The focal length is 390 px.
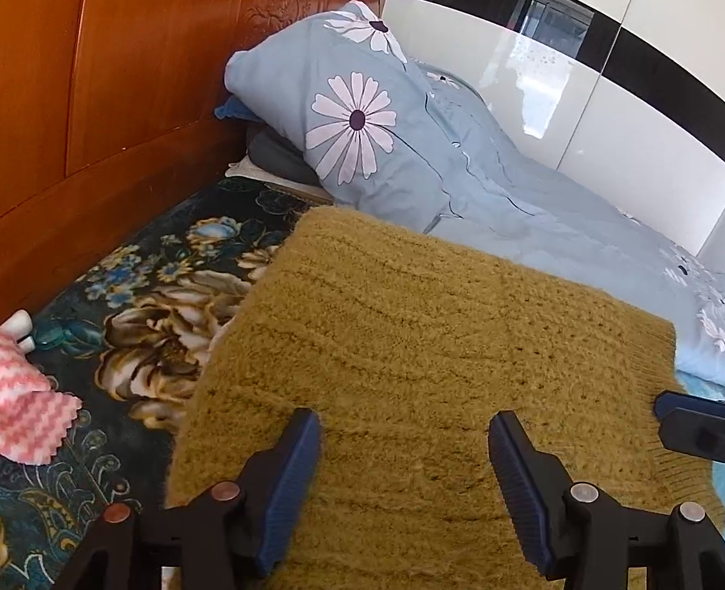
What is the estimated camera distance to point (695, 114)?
3.980 feet

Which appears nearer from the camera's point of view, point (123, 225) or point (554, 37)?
point (123, 225)

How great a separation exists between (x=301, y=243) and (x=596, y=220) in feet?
3.622

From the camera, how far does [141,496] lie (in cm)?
22.2

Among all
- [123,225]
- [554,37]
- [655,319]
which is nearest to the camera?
[655,319]

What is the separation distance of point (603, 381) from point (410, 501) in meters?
0.124

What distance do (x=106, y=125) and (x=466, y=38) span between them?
1.602 meters

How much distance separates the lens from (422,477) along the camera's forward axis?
0.394 ft

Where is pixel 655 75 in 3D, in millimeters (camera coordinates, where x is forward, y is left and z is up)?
(1200, -1341, 1080)

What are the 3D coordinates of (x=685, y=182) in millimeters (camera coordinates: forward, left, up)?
(1411, -1649, 621)

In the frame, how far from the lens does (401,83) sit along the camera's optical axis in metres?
0.552

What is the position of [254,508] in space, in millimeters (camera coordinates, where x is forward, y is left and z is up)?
(71, 24, -45)

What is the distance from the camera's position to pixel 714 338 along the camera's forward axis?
579 millimetres

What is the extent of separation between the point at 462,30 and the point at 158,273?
163.8 cm

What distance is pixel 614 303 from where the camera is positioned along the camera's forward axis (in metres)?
0.210

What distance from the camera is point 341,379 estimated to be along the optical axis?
0.449ft

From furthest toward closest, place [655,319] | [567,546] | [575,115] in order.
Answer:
[575,115] → [655,319] → [567,546]

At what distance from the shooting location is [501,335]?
17.5 cm

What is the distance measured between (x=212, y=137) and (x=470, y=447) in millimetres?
604

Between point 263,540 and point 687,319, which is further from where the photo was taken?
point 687,319

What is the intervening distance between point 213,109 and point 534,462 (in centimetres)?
62.2

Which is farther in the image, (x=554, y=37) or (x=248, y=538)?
(x=554, y=37)

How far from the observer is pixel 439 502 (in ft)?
0.376
